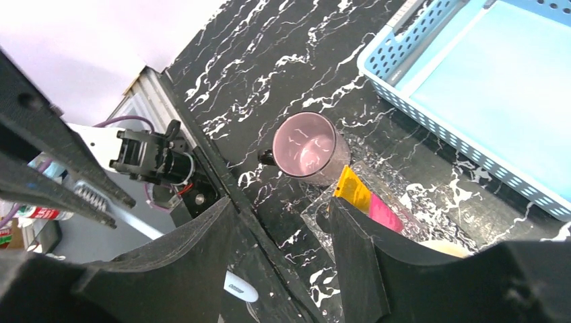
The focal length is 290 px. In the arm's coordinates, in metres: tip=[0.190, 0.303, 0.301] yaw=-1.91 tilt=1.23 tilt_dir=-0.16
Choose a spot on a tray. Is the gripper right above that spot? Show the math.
Tray: at (481, 89)
Spot straight below the gripper: (374, 235)
Error right in the picture ≈ 0.155 m
Error up in the picture ≈ 0.177 m
Picture right, in the arm's axes = (cos(yaw), sin(yaw)) = (cos(-1.91), sin(-1.91)) = (-0.333, -0.943)
Picture up, in the arm's axes = (-sin(yaw), cos(yaw)) = (0.943, -0.333)
Move = error right · picture right + error up · picture up = 0.155 · (-0.333, -0.943) + 0.177 · (0.943, -0.333) = (0.115, -0.205) m
New position = tip + move = (0.190, 0.303) + (0.115, -0.205) = (0.305, 0.098) m
Length of the move = √(0.115² + (-0.205)²) = 0.235 m
Lined up (within 0.02 m)? 0.235 ≥ 0.02, so no
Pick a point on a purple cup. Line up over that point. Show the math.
Purple cup: at (310, 153)
Spot straight below the gripper: (374, 235)
Error right in the picture ≈ -0.082 m
Error up in the picture ≈ 0.127 m
Picture right, in the arm's axes = (cos(yaw), sin(yaw)) = (cos(-1.91), sin(-1.91)) = (-0.333, -0.943)
Picture up, in the arm's axes = (-sin(yaw), cos(yaw)) = (0.943, -0.333)
Move = error right · picture right + error up · picture up = -0.082 · (-0.333, -0.943) + 0.127 · (0.943, -0.333) = (0.147, 0.035) m
New position = tip + move = (0.190, 0.303) + (0.147, 0.035) = (0.337, 0.338) m
Length of the move = √(0.147² + 0.035²) = 0.151 m
Lined up before moving (within 0.02 m)? 0.151 ≥ 0.02, so no
